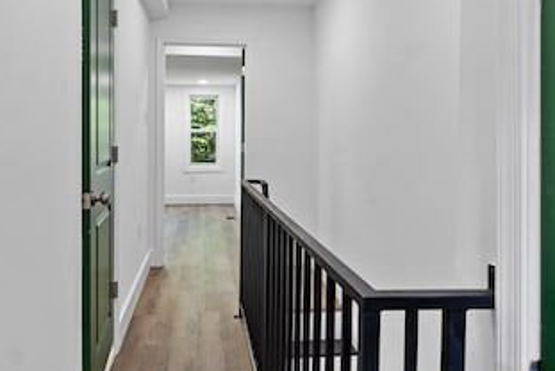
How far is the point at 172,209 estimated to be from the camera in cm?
940

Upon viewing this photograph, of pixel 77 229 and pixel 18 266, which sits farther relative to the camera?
pixel 77 229

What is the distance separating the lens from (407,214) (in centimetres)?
243

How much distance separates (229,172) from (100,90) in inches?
312

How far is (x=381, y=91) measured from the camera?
9.33 feet

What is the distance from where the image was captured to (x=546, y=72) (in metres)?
0.83

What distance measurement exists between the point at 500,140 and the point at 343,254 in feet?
9.52

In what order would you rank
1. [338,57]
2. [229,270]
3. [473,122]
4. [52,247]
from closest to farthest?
[473,122] → [52,247] → [338,57] → [229,270]

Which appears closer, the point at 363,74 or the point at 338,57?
the point at 363,74

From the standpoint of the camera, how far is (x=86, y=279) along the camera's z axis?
2.13m

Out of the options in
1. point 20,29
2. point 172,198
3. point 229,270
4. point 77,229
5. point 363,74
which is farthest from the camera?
point 172,198

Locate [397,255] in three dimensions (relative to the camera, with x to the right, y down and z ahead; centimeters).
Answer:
(58, 34, 258)

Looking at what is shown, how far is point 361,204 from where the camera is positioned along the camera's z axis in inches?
128

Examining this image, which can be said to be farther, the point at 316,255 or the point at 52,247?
the point at 52,247

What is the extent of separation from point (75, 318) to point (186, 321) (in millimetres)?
1633

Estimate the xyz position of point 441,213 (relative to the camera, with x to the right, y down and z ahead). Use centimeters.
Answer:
(64, 10, 207)

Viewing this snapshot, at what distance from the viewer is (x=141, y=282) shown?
4.16m

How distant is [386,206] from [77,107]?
5.42 ft

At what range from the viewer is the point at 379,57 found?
2882 millimetres

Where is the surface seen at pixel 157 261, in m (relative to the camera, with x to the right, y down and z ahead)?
(-1.18, 0.72, 4.82)

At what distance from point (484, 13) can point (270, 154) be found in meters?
3.96

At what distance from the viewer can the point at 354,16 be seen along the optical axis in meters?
3.39

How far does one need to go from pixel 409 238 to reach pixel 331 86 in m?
2.05
